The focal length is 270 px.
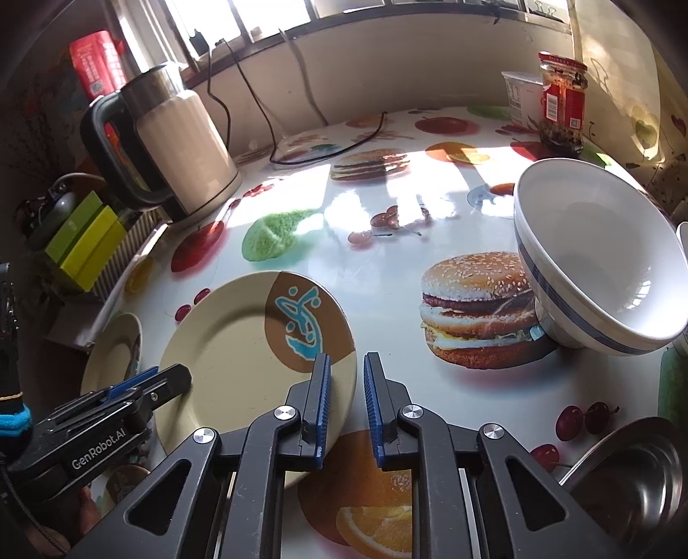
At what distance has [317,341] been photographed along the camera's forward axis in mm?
140

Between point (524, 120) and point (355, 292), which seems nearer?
point (355, 292)

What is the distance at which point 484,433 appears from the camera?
0.062 metres

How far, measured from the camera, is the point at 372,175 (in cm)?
25.8

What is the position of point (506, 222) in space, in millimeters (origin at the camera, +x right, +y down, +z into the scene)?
(127, -55, 173)

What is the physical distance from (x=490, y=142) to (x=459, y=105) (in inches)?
7.93

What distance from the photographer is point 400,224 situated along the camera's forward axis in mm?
200

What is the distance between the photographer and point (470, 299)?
14.5cm

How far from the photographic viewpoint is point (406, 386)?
12.7 cm

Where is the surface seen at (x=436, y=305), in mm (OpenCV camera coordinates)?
(55, 8, 150)

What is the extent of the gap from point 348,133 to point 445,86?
228mm

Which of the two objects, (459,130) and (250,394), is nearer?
(250,394)

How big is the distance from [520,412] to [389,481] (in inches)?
2.84

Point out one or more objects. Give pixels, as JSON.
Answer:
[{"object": "steel bowl", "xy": [636, 481]}, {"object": "red-lidded jar", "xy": [559, 102]}]

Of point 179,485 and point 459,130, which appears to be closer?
point 179,485

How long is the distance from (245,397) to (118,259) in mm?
391

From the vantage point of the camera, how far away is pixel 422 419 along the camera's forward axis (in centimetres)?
7.2

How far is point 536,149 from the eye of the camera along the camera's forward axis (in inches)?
8.97
